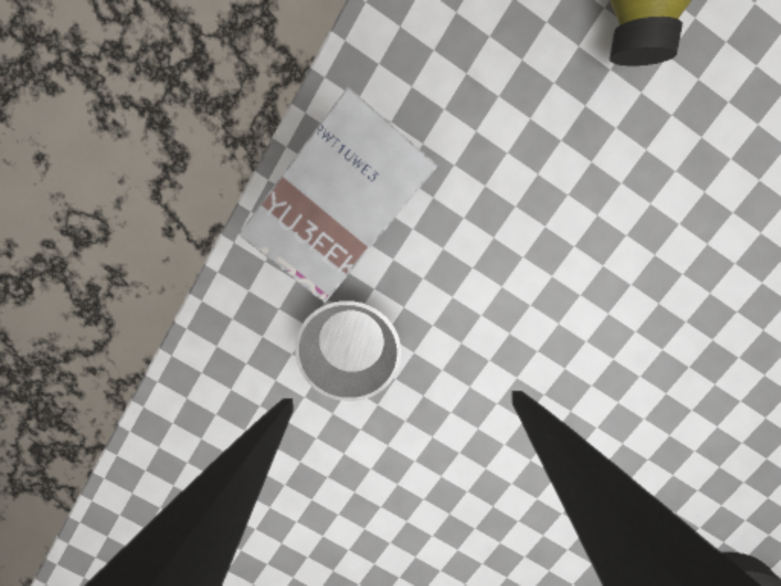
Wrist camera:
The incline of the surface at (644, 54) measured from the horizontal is 89°.
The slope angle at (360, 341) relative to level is 0°.
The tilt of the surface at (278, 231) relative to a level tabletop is 0°.
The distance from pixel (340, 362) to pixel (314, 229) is 5.6 in.
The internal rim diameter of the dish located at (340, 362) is 2.4 in.
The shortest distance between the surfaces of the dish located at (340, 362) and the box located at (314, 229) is 0.8 in.
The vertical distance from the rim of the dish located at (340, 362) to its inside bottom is 0.8 in.
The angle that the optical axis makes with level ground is 77°.
